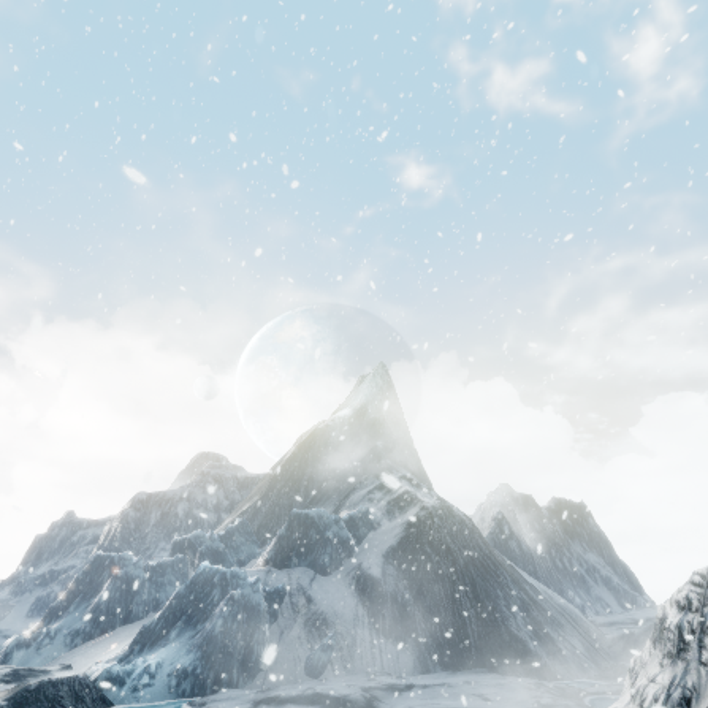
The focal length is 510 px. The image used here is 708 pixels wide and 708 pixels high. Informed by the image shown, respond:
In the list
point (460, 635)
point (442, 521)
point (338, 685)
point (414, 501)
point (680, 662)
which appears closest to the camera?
point (680, 662)

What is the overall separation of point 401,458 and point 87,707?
37.7 m

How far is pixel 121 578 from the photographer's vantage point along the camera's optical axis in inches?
1394

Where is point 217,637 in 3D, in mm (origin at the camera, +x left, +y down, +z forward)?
(6624, 14100, 23523)

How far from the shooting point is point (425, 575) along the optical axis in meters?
30.0

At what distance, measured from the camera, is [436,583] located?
29.5 metres

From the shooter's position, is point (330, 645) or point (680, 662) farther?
point (330, 645)

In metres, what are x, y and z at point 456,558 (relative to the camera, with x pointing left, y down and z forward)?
(-6.69, 13.62, 31.35)

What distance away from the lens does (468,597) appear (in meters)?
28.8

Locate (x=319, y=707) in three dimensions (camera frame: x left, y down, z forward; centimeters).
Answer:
(124, 1283, 1689)

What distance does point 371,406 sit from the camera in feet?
203

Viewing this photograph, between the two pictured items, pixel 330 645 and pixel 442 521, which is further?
pixel 442 521

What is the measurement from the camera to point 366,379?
68.4 m

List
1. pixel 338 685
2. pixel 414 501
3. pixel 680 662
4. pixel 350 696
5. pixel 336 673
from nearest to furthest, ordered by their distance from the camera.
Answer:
pixel 680 662 < pixel 350 696 < pixel 338 685 < pixel 336 673 < pixel 414 501

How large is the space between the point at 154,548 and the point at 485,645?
64.0m

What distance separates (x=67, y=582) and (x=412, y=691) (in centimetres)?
7504

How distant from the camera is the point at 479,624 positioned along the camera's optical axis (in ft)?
90.0

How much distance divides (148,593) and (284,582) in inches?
506

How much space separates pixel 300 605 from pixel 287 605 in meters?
0.76

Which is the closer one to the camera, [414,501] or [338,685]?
[338,685]

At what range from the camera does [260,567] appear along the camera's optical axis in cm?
3195

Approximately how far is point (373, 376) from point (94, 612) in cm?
4243

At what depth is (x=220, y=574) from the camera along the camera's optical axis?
2817 centimetres
